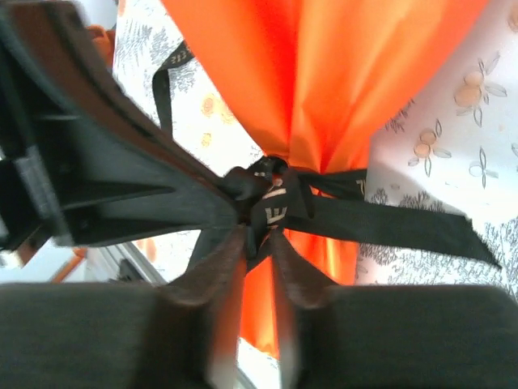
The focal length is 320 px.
Can you tell how far the knot at (261, 237) is from the camera, in mm? -> ~156 mm
Forward gap along the gripper's pointing direction between gripper tips and the paper at (324, 73), in mm? -> ~73 mm
So is the paper at (324, 73) left of the fingers, or right of them? -> right
